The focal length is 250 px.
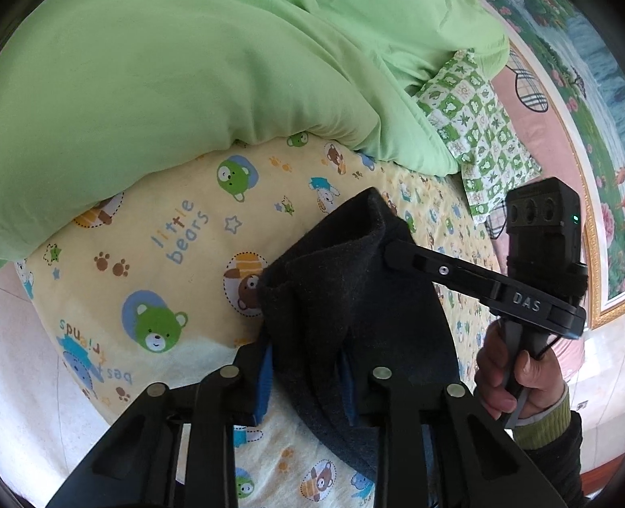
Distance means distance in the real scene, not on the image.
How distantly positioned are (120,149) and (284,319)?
0.09 meters

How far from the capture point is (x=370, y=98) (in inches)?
7.82

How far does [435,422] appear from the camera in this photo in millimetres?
60

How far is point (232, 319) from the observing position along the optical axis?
104mm

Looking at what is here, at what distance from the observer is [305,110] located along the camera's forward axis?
118mm

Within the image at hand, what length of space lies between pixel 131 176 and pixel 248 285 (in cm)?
7.3

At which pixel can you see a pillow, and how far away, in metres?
(476, 128), 0.349 metres

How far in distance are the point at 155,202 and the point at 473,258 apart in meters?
0.55

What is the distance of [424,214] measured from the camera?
32.7 cm

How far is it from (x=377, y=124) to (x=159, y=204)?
0.21 metres

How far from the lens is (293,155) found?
166mm

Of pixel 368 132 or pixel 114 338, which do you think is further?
pixel 368 132

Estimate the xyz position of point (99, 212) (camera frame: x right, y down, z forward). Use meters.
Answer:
(-0.092, -0.019, 0.077)

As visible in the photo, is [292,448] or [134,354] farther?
[292,448]

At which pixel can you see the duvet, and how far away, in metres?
(170, 84), 0.063 metres

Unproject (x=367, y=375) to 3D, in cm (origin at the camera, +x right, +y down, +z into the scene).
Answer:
(2.0, 4.2, 7.8)

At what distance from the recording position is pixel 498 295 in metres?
0.13

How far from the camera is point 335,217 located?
150 millimetres

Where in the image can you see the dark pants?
(351, 297)

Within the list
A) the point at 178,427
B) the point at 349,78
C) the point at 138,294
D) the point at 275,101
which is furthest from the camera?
the point at 349,78

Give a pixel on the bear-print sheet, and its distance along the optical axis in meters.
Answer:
(158, 249), 0.091 meters
